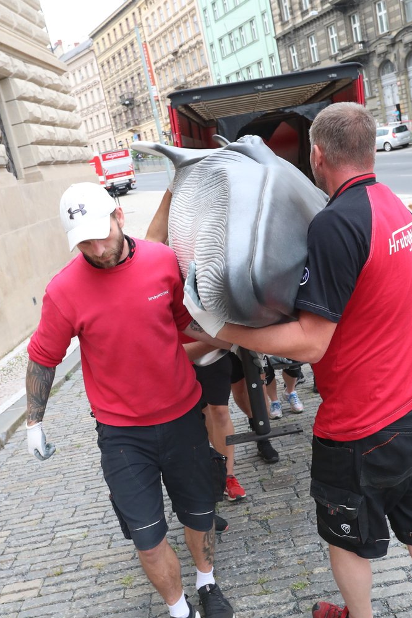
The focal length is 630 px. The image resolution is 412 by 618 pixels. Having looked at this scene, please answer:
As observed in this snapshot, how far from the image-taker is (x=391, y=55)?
136 feet

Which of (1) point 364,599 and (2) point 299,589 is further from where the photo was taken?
(2) point 299,589

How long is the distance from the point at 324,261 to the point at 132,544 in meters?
2.63

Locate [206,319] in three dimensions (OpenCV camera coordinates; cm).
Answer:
(0, 4, 206)

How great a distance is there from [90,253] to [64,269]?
0.20 meters

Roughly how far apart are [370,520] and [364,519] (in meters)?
0.04

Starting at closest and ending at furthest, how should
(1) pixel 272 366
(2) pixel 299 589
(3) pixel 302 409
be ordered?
(2) pixel 299 589, (1) pixel 272 366, (3) pixel 302 409

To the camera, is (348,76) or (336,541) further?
(348,76)

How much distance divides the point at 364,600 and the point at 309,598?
686 mm

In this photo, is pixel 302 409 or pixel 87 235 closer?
pixel 87 235

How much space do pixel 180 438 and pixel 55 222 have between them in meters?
10.3

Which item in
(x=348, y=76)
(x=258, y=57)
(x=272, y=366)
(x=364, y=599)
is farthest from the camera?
(x=258, y=57)

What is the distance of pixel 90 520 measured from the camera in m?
4.22

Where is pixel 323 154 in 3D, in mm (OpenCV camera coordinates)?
(393, -518, 2142)

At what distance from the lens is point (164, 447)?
9.04 ft

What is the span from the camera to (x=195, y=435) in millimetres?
2854

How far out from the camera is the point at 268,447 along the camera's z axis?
14.9 ft

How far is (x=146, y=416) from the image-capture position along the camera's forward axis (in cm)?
271

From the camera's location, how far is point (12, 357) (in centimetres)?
911

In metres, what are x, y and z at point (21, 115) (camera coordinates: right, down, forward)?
(-3.36, -3.52, 11.50)

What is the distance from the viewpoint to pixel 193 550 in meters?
3.00

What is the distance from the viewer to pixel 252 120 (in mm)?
7753

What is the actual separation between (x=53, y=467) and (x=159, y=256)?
320 cm
